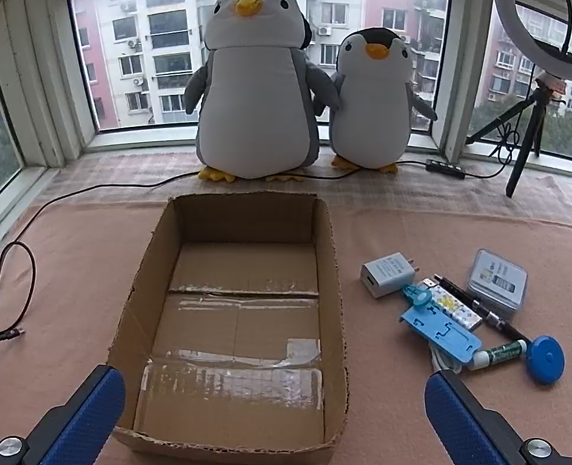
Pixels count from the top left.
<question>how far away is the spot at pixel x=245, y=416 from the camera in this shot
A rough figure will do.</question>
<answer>~26 centimetres</answer>
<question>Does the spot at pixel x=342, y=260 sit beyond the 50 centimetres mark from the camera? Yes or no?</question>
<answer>No</answer>
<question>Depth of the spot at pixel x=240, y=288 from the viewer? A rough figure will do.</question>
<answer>~37 centimetres</answer>
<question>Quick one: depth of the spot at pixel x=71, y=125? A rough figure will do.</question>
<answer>~58 centimetres</answer>
